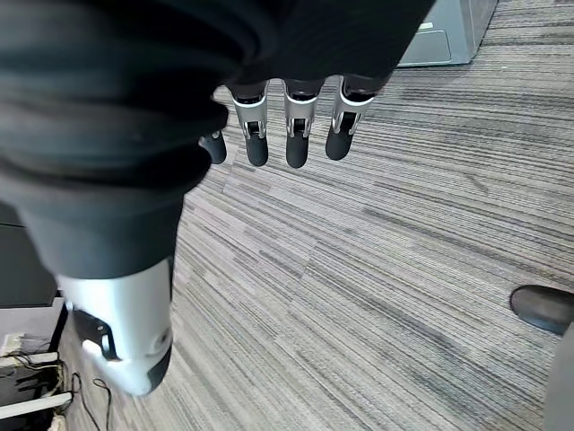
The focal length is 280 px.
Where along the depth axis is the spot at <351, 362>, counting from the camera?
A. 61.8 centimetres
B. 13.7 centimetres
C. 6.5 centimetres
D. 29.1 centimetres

A

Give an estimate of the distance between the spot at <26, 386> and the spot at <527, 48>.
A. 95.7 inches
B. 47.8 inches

A

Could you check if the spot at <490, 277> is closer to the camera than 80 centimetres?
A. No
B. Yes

B

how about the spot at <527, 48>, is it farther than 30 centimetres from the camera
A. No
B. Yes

B

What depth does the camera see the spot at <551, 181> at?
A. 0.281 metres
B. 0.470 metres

B

